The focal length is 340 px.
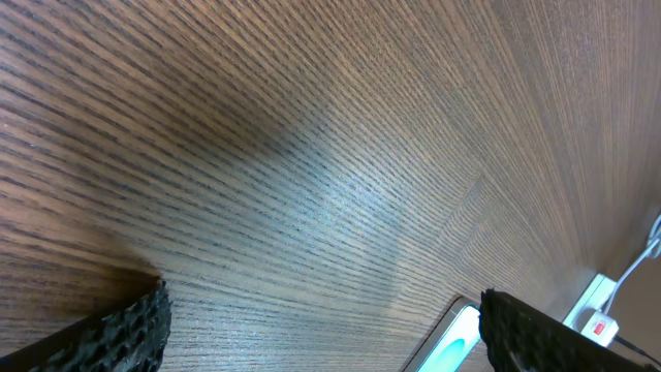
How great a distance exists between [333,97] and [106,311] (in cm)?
8.2

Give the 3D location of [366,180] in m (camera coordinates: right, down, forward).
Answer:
(0.013, -0.003, 0.128)

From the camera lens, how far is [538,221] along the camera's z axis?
26.5 centimetres

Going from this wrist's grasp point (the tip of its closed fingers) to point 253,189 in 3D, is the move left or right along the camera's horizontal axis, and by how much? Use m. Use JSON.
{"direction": "left", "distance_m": 0.023}

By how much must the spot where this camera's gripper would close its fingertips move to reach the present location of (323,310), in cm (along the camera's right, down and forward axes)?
(-0.2, 2.0, 5.2)

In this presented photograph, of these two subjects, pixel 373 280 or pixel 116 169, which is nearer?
pixel 116 169

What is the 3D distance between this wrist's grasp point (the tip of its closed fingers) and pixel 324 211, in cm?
3.7

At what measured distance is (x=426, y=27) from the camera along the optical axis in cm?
11.5

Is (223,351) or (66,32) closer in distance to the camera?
(66,32)

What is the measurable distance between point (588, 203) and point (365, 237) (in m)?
0.304

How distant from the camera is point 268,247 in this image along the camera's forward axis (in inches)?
4.48

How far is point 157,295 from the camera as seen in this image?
0.307ft

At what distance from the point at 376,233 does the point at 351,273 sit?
2.1cm

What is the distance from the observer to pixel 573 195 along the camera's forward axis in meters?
0.290

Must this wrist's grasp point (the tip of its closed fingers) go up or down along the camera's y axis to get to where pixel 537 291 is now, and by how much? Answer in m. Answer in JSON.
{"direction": "down", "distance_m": 0.079}

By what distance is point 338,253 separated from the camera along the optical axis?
0.448ft

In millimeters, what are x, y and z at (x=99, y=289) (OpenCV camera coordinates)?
(-61, 27, 87)

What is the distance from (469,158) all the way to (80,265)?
0.520ft

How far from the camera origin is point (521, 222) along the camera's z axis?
242 mm

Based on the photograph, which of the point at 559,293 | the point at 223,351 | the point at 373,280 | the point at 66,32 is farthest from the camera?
the point at 559,293

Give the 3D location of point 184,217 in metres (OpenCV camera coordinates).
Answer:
(-0.041, 0.008, 0.092)

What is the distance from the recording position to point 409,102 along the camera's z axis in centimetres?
12.5

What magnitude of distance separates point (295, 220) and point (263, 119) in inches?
1.51

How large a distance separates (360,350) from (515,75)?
16.1 centimetres

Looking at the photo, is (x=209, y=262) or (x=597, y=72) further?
(x=597, y=72)

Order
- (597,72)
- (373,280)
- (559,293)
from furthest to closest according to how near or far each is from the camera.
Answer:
(559,293)
(597,72)
(373,280)

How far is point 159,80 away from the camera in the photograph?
0.076m
